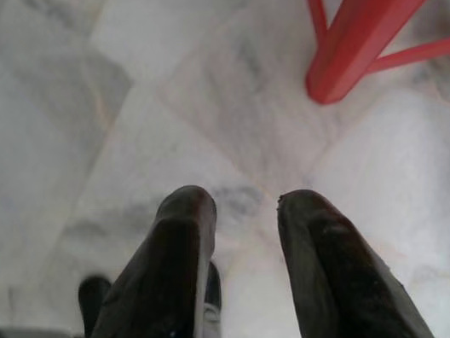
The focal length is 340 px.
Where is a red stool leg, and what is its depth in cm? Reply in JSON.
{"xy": [377, 6], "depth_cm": 37.9}
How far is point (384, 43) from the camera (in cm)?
44.1
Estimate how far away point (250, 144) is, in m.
0.643
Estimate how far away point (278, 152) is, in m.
0.638
